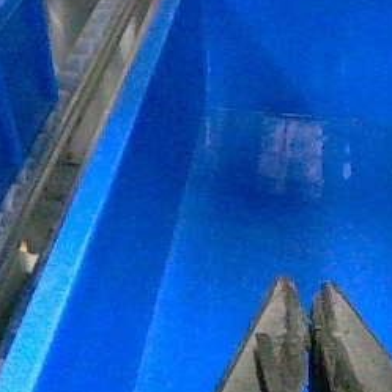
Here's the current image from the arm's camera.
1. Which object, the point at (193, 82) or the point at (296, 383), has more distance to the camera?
the point at (193, 82)
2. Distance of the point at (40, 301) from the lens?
approximately 31.4 centimetres
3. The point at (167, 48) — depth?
approximately 52.7 centimetres
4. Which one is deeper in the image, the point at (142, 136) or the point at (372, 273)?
the point at (372, 273)
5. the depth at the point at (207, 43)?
approximately 65.7 centimetres
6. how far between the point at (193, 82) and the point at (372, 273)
approximately 25.2 centimetres
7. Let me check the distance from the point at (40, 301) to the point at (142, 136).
approximately 17.1 centimetres
